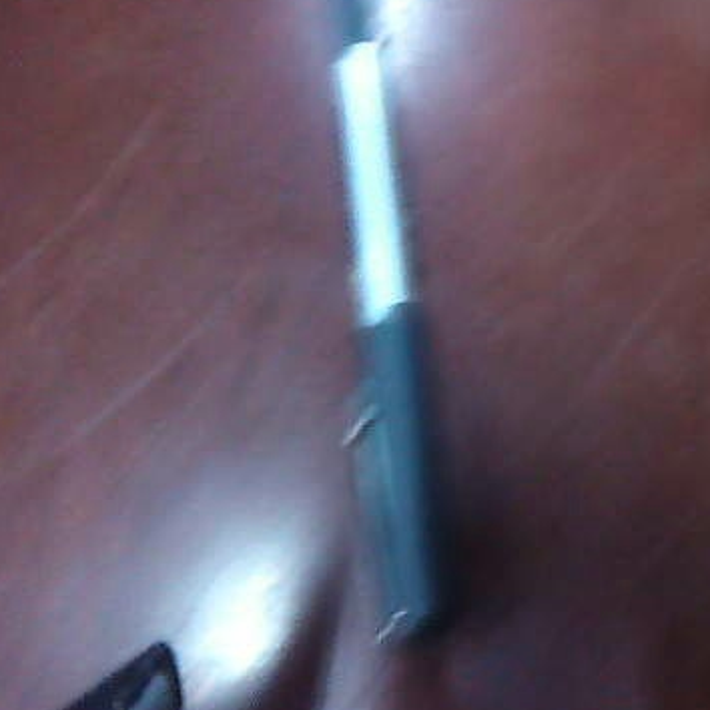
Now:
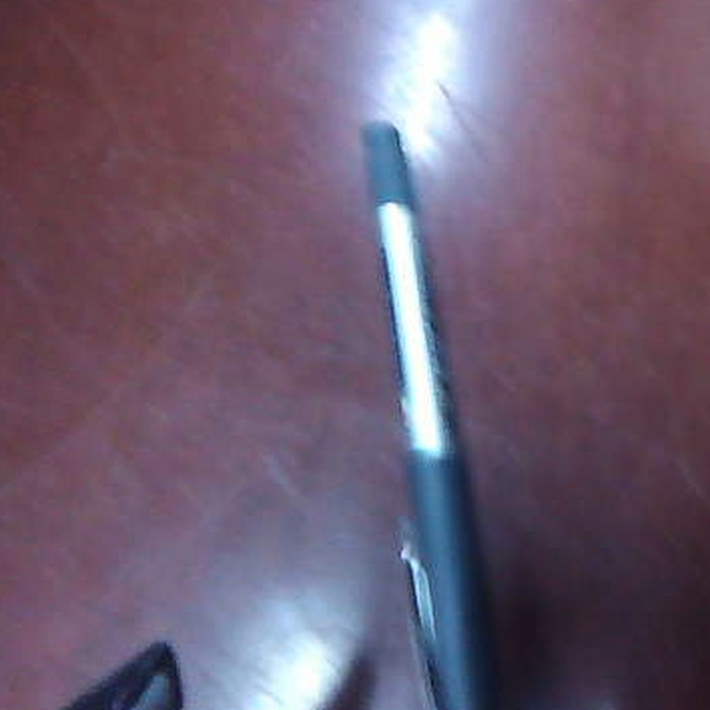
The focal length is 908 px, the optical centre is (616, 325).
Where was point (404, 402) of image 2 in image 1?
[357, 255]
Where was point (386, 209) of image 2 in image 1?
[349, 53]
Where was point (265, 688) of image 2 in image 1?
[206, 551]
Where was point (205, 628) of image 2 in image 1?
[142, 487]
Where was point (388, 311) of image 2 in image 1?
[348, 164]
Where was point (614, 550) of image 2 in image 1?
[585, 425]
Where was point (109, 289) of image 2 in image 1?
[43, 125]
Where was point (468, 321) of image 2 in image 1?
[436, 180]
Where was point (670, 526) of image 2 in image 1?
[645, 403]
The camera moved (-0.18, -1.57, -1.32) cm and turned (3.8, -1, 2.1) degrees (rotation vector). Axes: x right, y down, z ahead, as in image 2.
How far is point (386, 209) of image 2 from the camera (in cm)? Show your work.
In image 1: (349, 53)
Lens distortion: small
With the camera's turn undone = (349, 53) rotated by (-3.8, 1, -2.1) degrees = (362, 128)
Parallax in y = 128 - 209 = -81 px
Pixels from centre = 128 - 325 = -197 px
Depth = (focal length * move down - pixels from centre * move ahead) / parallax = (908 * (-1.57) - (-197) * (-1.32)) / (-81) = (-1425.56 - 260.04) / (-81) = -1685.6 / (-81) = 20.8 cm
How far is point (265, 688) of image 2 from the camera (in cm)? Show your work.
In image 1: (206, 551)
Lens distortion: small
With the camera's turn undone = (206, 551) rotated by (-3.8, 1, -2.1) degrees = (227, 629)
Parallax in y = 629 - 688 = -59 px
Pixels from centre = 629 - 325 = 304 px
Depth = (focal length * move down - pixels from centre * move ahead) / parallax = (908 * (-1.57) - 304 * (-1.32)) / (-59) = (-1425.56 - (-401.28)) / (-59) = -1024.28 / (-59) = 17.4 cm
